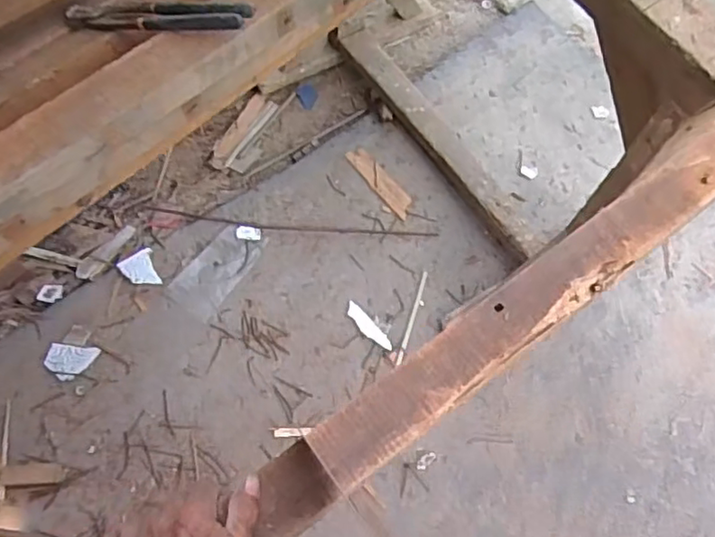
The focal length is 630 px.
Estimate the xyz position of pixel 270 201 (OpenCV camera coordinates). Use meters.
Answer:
(-0.213, -0.164, 1.539)

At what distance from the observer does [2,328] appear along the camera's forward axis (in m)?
1.410

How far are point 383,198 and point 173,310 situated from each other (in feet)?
1.859

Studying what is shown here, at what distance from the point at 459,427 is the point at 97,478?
2.470 feet

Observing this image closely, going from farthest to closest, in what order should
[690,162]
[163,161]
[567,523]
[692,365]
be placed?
1. [163,161]
2. [692,365]
3. [567,523]
4. [690,162]

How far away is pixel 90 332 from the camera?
139.5cm

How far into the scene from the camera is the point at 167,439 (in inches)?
51.97

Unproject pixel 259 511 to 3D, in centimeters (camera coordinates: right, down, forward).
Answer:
(-8.2, 20.2, 52.5)

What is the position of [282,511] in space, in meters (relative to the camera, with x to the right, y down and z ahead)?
(-0.064, 0.205, 0.532)

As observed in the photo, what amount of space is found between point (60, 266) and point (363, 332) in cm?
72.2

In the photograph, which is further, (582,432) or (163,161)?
(163,161)

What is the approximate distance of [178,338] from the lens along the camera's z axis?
4.600 feet

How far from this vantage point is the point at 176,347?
4.581 ft

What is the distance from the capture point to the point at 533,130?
5.455ft

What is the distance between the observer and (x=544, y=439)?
1.331 meters

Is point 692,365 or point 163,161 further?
point 163,161

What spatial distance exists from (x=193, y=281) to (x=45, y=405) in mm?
405

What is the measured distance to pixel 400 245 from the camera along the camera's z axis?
1509 millimetres

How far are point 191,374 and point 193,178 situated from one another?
20.40 inches

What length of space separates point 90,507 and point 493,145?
1251 mm

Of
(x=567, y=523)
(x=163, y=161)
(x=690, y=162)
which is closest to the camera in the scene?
(x=690, y=162)

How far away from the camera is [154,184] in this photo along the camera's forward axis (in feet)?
5.224

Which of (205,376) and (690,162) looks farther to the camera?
(205,376)
